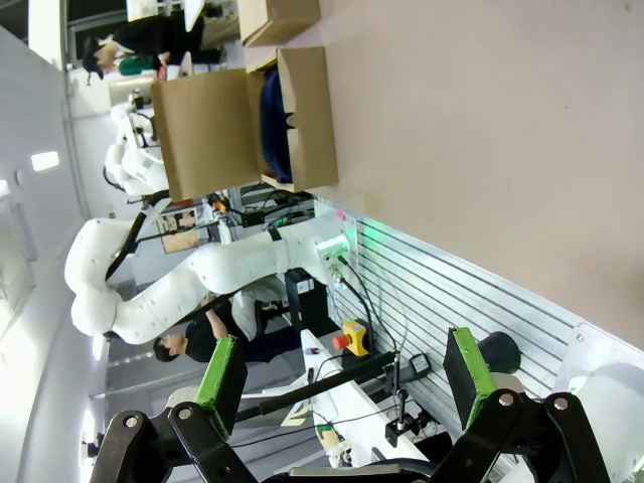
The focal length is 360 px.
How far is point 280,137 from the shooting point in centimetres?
62.1

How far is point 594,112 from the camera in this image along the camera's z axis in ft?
0.705

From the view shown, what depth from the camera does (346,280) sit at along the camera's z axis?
972 millimetres

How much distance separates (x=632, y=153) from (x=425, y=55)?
25.2 centimetres

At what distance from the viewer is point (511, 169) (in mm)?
310

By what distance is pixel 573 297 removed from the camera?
276mm

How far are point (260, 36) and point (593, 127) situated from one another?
1.799ft

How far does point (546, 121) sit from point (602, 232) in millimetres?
105

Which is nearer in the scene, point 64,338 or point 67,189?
point 64,338

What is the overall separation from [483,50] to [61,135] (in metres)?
5.508

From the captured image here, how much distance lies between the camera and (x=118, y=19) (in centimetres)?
431.7

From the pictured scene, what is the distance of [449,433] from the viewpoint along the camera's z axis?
0.729 m

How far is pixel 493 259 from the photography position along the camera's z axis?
1.183ft

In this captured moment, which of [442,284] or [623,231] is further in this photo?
[442,284]

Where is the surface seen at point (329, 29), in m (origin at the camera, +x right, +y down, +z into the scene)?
(0.012, -0.356, 0.521)

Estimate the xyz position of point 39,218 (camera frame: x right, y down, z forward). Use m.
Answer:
(-2.809, -0.302, 2.876)

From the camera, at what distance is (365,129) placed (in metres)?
0.516

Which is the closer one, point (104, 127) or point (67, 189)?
point (67, 189)

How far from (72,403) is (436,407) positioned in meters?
3.129

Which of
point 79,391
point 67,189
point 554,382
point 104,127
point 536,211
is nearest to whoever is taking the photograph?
point 536,211

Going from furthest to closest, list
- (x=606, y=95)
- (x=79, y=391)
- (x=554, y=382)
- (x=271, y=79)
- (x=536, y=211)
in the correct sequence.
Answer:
(x=79, y=391) > (x=271, y=79) > (x=554, y=382) > (x=536, y=211) > (x=606, y=95)

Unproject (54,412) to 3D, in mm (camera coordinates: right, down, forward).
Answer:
(-2050, 1249, 2075)

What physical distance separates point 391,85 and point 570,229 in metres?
0.286
